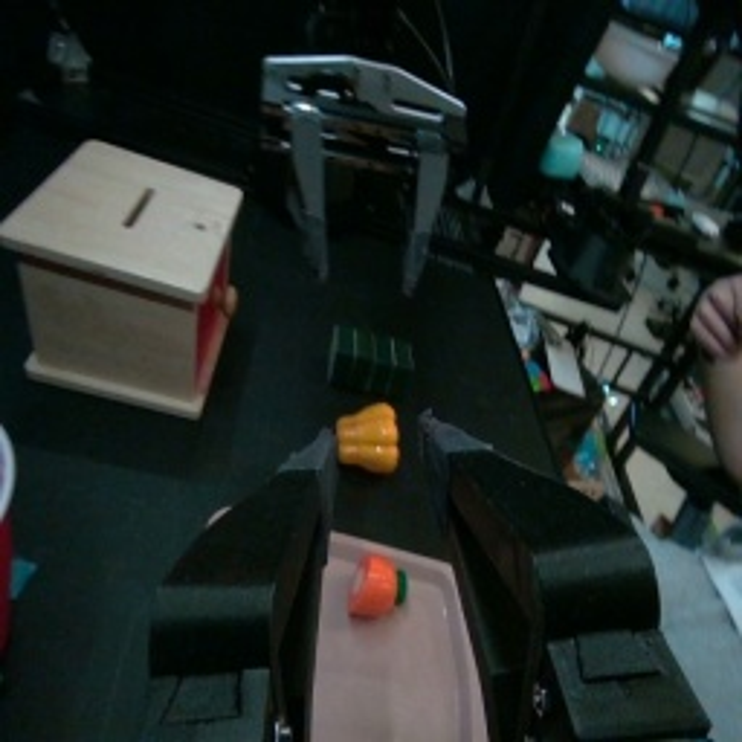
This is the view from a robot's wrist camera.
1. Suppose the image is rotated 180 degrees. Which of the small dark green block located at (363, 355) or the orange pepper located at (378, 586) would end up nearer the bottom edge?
The small dark green block.
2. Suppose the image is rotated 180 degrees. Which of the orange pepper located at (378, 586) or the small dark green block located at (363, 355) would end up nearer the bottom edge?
The small dark green block.
